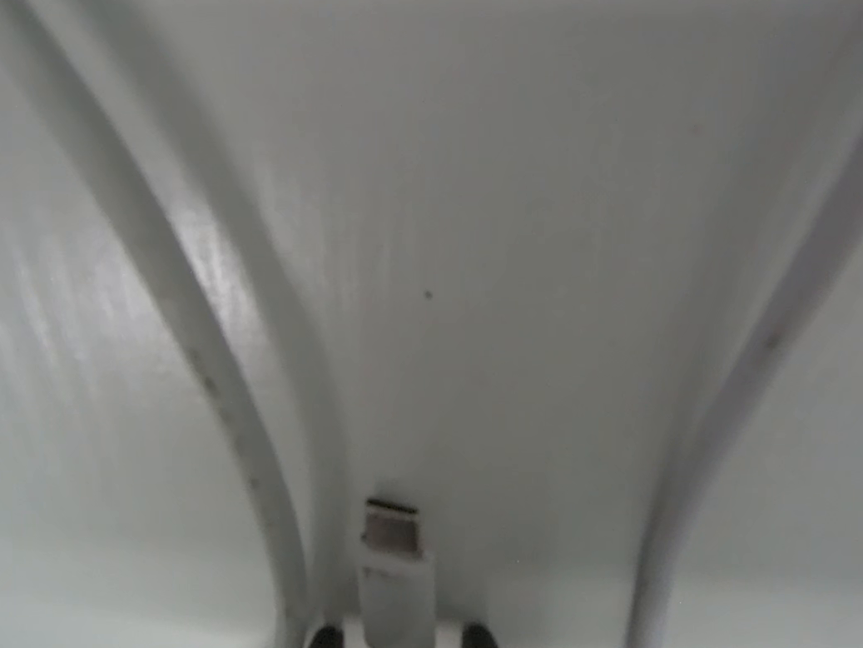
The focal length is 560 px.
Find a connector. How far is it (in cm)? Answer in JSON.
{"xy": [392, 557], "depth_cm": 7.9}
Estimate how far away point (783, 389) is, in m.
0.067
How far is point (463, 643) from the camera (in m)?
0.092
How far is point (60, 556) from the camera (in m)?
0.089
